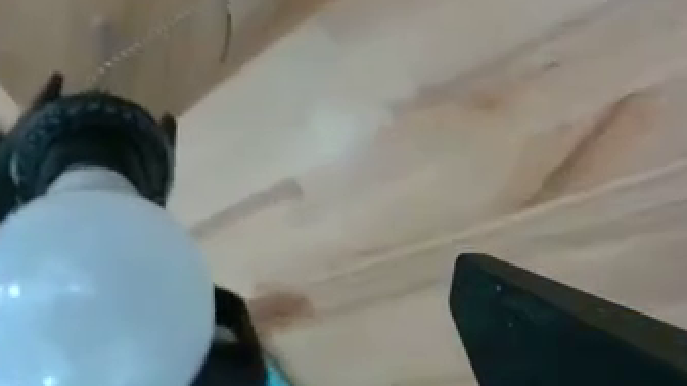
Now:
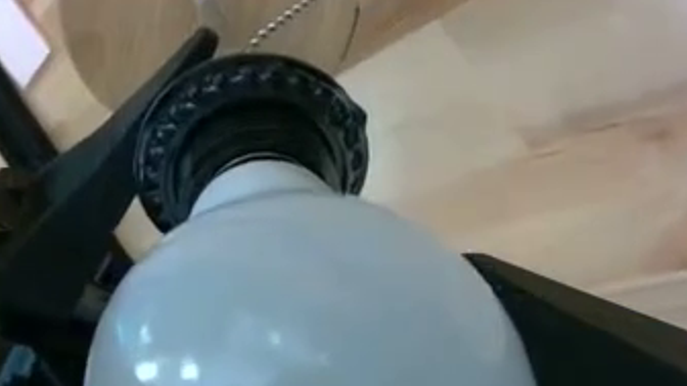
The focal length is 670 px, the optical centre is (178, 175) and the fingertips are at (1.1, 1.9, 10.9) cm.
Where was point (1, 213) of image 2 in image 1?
out of view
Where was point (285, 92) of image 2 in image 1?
[106, 119]
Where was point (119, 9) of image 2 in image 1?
[32, 33]
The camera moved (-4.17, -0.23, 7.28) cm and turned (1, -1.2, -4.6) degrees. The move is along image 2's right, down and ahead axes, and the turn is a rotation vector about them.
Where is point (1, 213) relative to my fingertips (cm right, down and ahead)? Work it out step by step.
Same point in image 1: out of view, so can't triangulate
Estimated depth: about 17.7 cm
Right of the camera = (x - centre x) * depth / focal length = (1 - 178) * 17.7 / 670 = -4.7 cm
Down from the camera = (y - centre y) * depth / focal length = (213 - 175) * 17.7 / 670 = 1.0 cm
Offset = (right, down, depth) - fingertips = (-4.7, 1.0, 17.7) - (1.1, 1.9, 10.9) = (-5.8, -0.9, 6.8) cm
Between the fingers? no
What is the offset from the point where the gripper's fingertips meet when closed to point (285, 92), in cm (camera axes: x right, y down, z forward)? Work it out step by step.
Same point in image 1: (106, 119)
Lens distortion: small
Corrected for the turn = (106, 119) rotated by (-1, 1.2, 4.6) degrees = (124, 126)
Disparity in x = 124 - 285 = -161 px
Pixels from centre = 124 - 178 = -54 px
Depth = (focal length * move right - pixels from centre * move ahead) / disparity = (670 * (-4.17) - (-54) * 7.28) / (-161) = (-2793.9 - (-393.12)) / (-161) = -2400.78 / (-161) = 14.9 cm
Right of the camera = (x - centre x) * depth / focal length = (285 - 178) * 14.9 / 670 = 2.4 cm
Down from the camera = (y - centre y) * depth / focal length = (92 - 175) * 14.9 / 670 = -1.8 cm
Offset = (right, down, depth) - fingertips = (2.4, -1.8, 14.9) - (1.1, 1.9, 10.9) = (1.3, -3.7, 4.0) cm
Between the fingers? no
